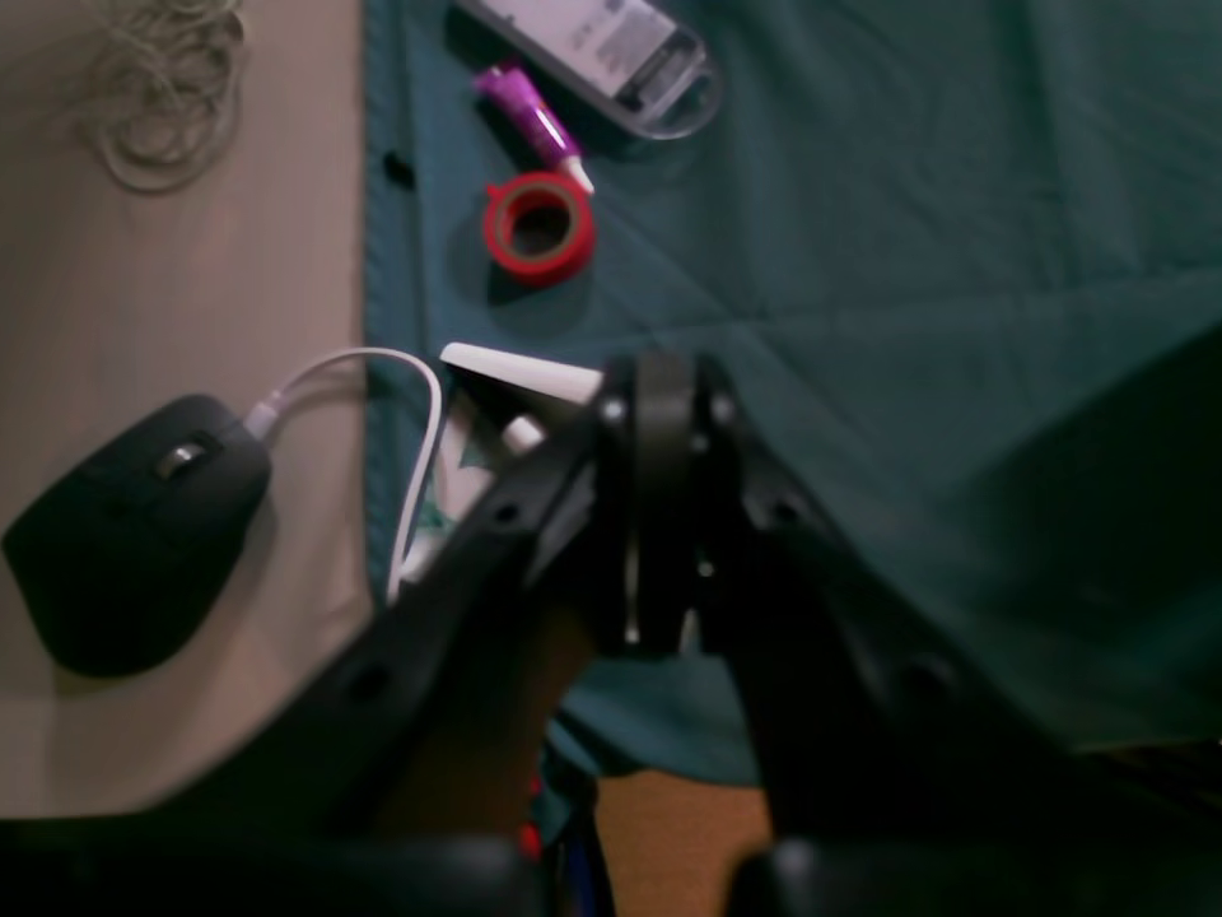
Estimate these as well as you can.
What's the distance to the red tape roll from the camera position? I'd say 305 mm.
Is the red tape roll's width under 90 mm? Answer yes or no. Yes
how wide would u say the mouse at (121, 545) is Somewhere near 75 mm.
